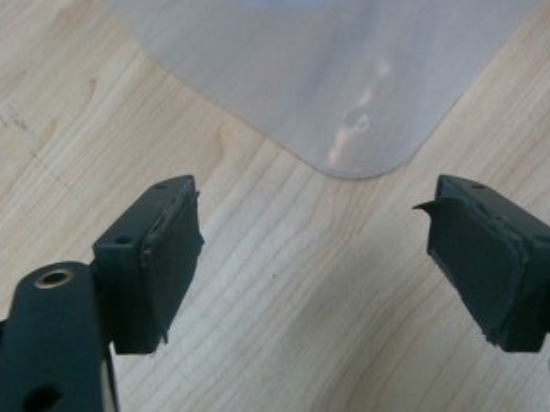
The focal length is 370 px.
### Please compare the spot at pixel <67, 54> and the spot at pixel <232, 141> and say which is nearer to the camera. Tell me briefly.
Should be the spot at pixel <232, 141>.

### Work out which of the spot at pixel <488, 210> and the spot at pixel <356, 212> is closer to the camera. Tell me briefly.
That's the spot at pixel <488, 210>.

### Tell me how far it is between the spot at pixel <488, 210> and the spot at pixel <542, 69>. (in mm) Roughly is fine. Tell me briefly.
Estimated: 106 millimetres.

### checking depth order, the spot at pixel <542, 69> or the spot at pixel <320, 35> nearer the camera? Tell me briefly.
Looks like the spot at pixel <542, 69>.

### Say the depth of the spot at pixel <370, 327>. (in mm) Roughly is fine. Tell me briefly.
About 130 millimetres.

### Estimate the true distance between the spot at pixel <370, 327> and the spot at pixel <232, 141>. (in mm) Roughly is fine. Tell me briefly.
Just about 101 millimetres.

